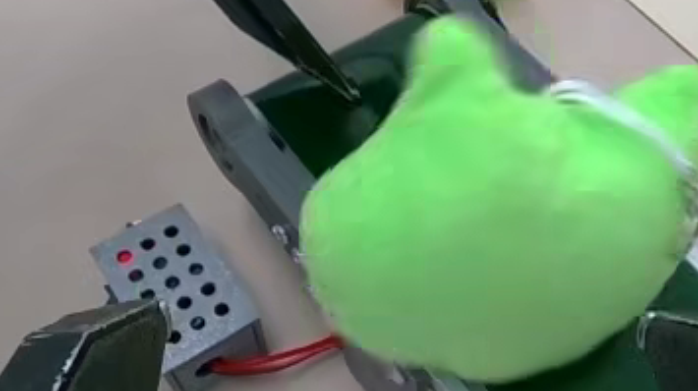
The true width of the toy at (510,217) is 93 mm.
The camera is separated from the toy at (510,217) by 171 mm.
